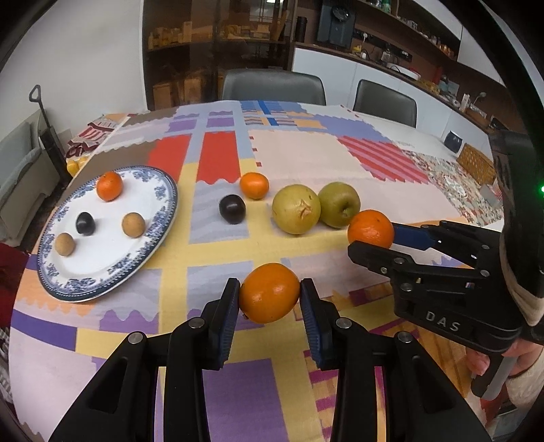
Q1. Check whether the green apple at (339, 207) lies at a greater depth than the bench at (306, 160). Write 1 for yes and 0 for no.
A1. 0

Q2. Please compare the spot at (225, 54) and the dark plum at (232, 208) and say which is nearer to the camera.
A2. the dark plum at (232, 208)

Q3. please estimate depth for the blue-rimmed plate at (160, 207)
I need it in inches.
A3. 8.3 in

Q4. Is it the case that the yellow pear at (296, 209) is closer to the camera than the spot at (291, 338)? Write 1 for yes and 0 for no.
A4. 0

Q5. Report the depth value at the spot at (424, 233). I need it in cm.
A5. 14.0 cm

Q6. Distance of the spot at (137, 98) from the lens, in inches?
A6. 42.4 in

